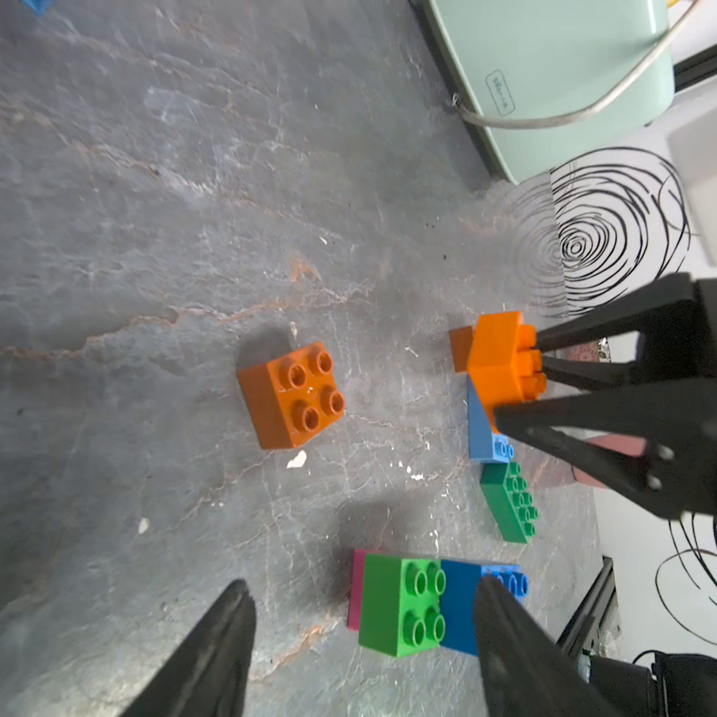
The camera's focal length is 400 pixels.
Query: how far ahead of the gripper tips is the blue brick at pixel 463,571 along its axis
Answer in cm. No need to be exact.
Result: Roughly 5cm.
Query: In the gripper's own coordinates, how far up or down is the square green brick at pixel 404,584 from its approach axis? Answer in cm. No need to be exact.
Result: You'd move 5cm down.
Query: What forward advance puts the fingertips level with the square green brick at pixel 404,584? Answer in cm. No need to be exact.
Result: 4cm forward.
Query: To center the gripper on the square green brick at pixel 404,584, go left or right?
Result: Pretty sure it's right.
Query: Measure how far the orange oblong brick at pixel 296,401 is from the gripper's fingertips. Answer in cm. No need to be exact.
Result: 7cm.
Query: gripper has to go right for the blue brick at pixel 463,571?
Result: yes
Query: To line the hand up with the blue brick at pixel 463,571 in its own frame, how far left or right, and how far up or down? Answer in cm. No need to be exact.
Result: Move 4cm right and 7cm down.
